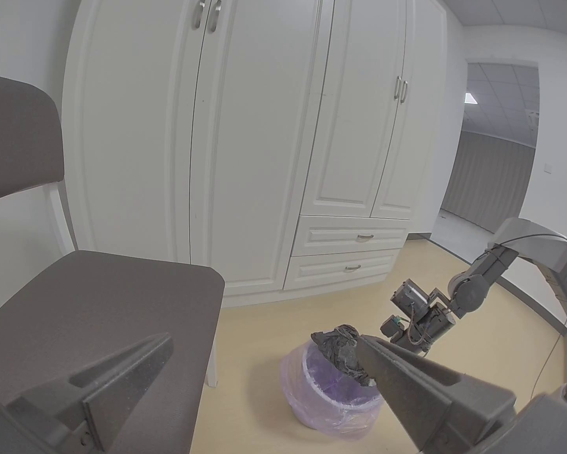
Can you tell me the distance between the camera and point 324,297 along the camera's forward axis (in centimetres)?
104.2

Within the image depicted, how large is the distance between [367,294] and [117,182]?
4.237ft

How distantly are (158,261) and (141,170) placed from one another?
0.313 m

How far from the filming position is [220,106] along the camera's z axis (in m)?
0.521

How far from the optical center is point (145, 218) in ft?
1.795

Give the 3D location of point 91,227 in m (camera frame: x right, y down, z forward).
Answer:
(-0.597, -0.006, 0.475)

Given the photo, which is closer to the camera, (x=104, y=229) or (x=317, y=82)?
(x=104, y=229)

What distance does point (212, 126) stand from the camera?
535 mm

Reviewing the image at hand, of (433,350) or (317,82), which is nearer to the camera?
(317,82)

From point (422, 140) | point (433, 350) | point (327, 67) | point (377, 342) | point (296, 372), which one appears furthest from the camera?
point (422, 140)

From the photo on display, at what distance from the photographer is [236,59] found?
481 millimetres

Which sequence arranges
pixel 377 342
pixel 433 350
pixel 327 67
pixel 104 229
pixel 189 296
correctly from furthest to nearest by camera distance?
pixel 433 350 > pixel 327 67 > pixel 104 229 > pixel 189 296 > pixel 377 342

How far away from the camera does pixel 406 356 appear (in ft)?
0.214

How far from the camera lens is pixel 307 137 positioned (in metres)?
0.671

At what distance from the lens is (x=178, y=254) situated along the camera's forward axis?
2.104 feet

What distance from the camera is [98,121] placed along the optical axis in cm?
38.5

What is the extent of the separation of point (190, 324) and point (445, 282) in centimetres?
192.8

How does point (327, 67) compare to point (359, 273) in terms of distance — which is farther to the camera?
point (359, 273)

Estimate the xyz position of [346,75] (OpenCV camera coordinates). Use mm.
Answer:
(237, -545, 631)

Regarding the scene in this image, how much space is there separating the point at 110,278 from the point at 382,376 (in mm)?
398

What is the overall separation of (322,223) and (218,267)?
17.75 inches

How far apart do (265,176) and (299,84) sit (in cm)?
32.5

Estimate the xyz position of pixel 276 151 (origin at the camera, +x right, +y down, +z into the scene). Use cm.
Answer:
(-1.9, -24.7, 64.8)
